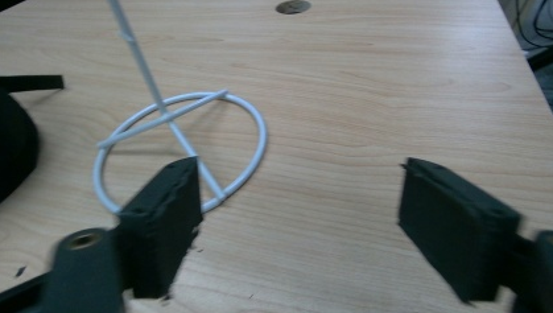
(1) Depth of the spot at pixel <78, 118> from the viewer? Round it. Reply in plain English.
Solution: Maybe 27 centimetres.
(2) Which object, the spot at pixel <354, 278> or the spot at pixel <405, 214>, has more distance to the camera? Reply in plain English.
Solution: My answer is the spot at pixel <354, 278>.
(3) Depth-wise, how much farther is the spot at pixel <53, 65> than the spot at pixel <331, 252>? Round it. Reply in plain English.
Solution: 20 centimetres.
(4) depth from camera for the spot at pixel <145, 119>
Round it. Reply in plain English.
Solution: The spot at pixel <145, 119> sits about 26 centimetres away.
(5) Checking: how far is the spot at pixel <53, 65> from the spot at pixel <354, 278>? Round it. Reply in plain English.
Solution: roughly 42 centimetres
